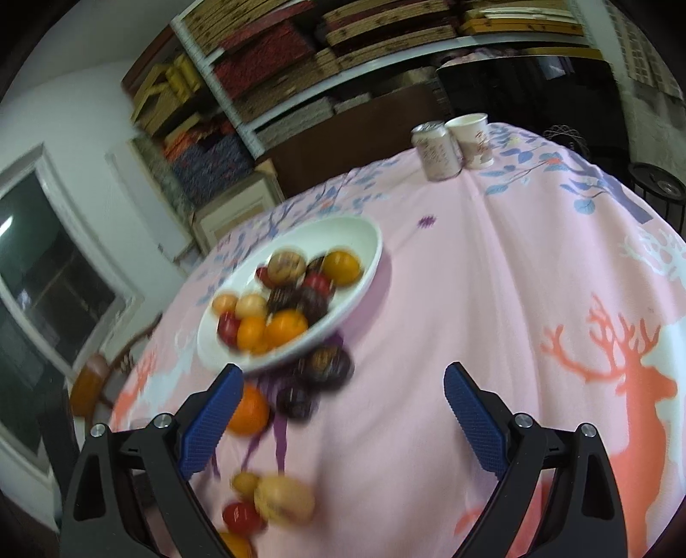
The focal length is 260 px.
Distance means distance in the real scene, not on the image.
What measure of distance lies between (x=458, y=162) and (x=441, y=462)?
413 mm

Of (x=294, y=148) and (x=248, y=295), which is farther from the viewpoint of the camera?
(x=294, y=148)

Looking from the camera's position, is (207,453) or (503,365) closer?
(207,453)

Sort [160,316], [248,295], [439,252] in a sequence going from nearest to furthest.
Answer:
[439,252] < [248,295] < [160,316]

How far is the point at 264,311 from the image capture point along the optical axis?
290 millimetres

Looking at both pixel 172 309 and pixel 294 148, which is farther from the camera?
pixel 294 148

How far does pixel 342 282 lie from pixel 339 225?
11.8cm

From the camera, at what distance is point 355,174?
1.859 ft

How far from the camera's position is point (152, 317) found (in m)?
1.127

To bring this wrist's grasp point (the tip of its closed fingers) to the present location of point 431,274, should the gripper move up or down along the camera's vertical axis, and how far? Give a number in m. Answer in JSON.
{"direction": "up", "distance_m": 0.055}

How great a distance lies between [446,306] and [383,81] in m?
1.202

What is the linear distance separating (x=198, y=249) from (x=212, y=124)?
85.7 cm

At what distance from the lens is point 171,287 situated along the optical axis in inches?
49.98

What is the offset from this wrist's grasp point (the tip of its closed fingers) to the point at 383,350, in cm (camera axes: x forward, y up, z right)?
(7.7, -0.9, 2.9)

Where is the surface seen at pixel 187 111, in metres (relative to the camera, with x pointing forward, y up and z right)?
(1.090, 1.090, -0.949)

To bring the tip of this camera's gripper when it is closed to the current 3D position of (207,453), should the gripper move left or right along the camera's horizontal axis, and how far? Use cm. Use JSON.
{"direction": "left", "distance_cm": 4.9}

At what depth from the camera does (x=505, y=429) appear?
0.209 feet

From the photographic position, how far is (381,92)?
3.083 feet

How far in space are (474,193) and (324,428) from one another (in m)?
0.333

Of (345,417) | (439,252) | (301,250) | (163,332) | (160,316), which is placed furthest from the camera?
(160,316)

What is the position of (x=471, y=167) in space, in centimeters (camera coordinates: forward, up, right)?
(36.5, 20.8, 20.9)

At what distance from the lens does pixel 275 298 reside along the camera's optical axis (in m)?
0.277

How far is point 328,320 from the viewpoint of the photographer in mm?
201

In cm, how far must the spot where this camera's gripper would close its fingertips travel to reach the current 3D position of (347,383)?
7.7

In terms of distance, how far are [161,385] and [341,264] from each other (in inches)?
12.85

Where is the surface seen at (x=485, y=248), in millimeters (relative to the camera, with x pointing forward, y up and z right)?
(229, 44, 136)

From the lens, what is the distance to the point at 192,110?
1105 mm
